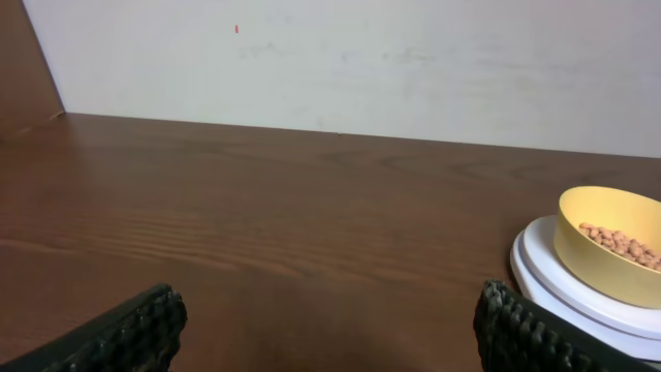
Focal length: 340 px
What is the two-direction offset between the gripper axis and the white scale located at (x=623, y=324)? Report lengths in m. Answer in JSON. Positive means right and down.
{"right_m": 0.224, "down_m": 0.136}
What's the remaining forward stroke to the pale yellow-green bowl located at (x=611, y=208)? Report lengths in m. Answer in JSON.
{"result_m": 0.214}
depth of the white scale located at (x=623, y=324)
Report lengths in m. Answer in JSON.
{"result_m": 0.257}
